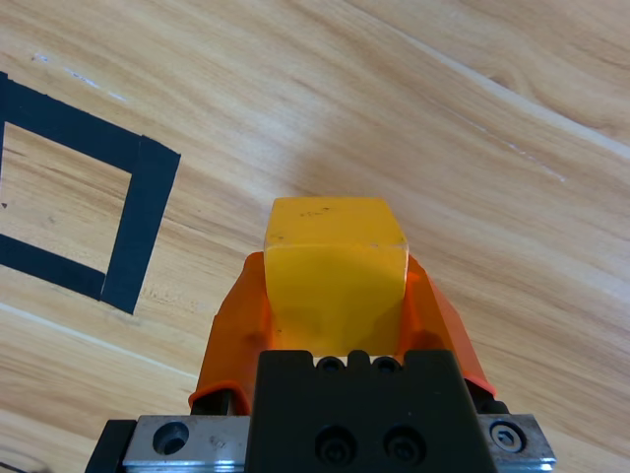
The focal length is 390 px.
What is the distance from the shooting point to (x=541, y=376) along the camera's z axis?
22.7 centimetres

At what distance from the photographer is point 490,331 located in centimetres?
21.5

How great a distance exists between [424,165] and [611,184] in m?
0.09

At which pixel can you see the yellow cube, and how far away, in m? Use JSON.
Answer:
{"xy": [335, 266], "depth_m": 0.114}

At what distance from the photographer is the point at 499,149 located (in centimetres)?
17.4

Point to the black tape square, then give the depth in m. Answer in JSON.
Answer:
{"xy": [74, 192], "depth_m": 0.195}

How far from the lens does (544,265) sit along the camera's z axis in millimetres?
196

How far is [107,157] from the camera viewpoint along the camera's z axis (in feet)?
0.61

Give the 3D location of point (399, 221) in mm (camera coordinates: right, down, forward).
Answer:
(42, -12, 191)

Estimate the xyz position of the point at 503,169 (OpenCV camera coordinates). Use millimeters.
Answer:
(87, -35, 177)

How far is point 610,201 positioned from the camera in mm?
180

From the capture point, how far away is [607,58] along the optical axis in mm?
156

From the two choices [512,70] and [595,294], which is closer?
[512,70]

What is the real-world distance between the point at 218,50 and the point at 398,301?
0.13 meters

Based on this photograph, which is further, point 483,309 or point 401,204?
point 483,309

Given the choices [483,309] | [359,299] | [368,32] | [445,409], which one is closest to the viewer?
[445,409]

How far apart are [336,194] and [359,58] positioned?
0.06 metres

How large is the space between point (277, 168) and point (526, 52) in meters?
0.12

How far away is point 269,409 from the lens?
0.07 m
